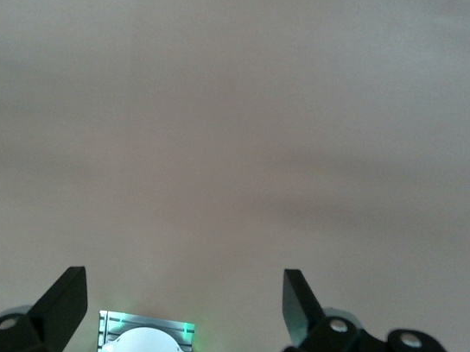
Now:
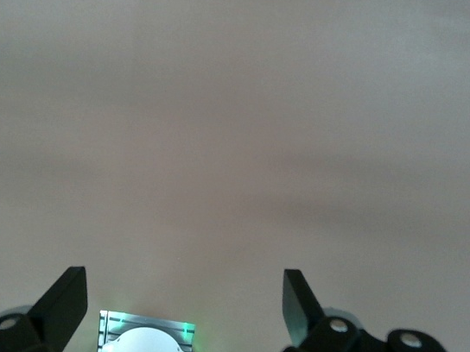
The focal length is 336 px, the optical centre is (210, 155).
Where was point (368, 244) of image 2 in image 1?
[367, 244]
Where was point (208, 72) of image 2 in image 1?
[206, 72]
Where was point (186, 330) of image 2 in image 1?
[185, 330]
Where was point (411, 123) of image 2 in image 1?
[410, 122]
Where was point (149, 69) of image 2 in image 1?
[147, 69]
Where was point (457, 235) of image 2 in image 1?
[457, 235]
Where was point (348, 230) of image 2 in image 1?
[347, 230]
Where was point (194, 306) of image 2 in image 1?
[194, 306]
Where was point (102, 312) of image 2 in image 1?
[102, 312]
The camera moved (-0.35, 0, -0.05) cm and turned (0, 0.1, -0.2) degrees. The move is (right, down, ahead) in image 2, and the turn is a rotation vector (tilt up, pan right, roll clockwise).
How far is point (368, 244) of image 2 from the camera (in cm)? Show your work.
Same point in image 1: (367, 244)
Lens distortion: small
Without the rotation = (367, 244) rotated by (0, -0.1, 0.2) degrees = (366, 244)
Disparity in x = 366 - 368 = -2 px, too small to triangulate
Depth ≈ 61.4 cm
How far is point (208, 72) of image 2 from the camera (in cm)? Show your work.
Same point in image 1: (206, 72)
Lens distortion: small
Without the rotation = (206, 72) rotated by (0, -0.1, 0.2) degrees = (206, 72)
Disparity in x = 206 - 208 = -2 px, too small to triangulate
Depth ≈ 53.1 cm
